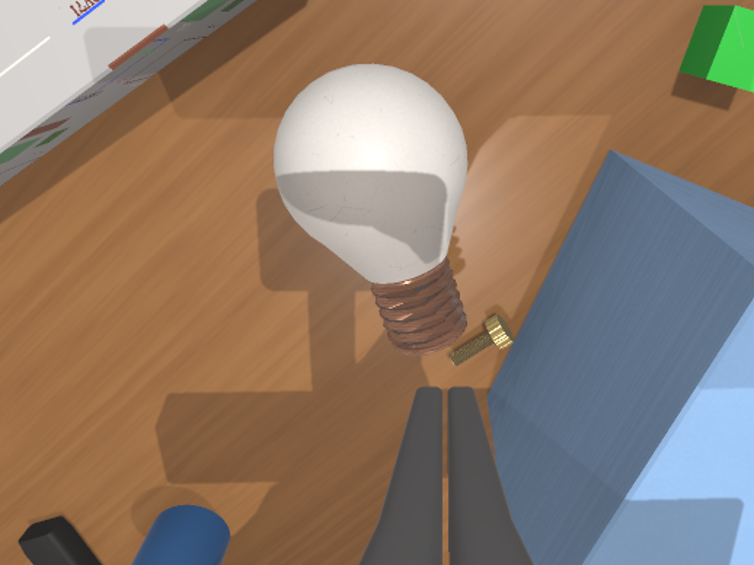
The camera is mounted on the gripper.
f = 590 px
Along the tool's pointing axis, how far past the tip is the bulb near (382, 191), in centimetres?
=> 4.1 cm.
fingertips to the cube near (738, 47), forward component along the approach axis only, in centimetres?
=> 7.6 cm.
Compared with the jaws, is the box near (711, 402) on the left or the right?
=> Right.
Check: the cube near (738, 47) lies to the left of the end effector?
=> No.
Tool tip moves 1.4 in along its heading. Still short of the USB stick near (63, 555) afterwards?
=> Yes.
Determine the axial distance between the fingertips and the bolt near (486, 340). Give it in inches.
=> 3.4 in.
